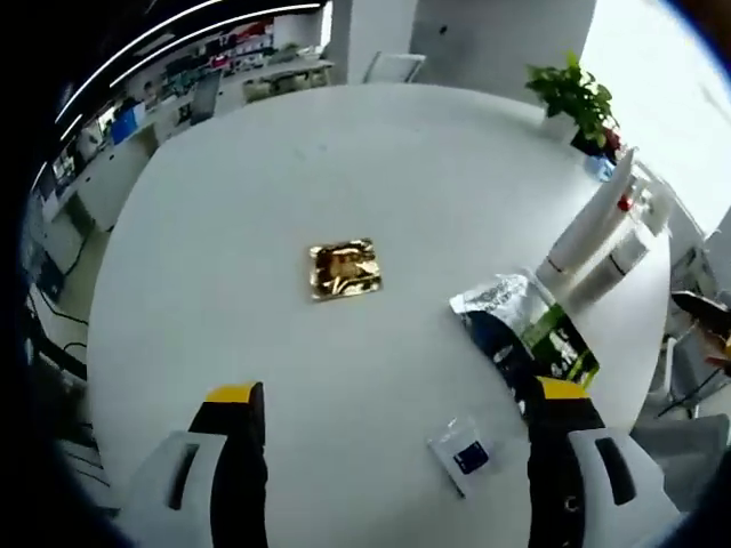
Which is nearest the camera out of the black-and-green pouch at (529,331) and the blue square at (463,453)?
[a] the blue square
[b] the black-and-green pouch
a

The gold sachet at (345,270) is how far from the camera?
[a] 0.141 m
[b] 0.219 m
b

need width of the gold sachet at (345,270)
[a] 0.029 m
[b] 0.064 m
b

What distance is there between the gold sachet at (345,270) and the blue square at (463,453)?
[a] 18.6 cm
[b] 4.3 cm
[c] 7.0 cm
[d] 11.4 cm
a

